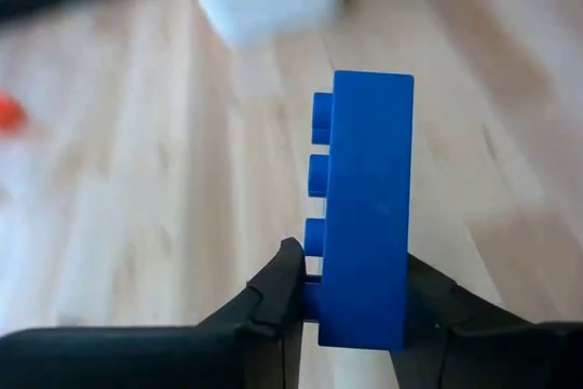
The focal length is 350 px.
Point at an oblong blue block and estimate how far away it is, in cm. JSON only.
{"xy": [317, 178], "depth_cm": 8.7}
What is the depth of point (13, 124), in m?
0.345
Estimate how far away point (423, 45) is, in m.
0.268
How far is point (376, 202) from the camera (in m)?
0.081
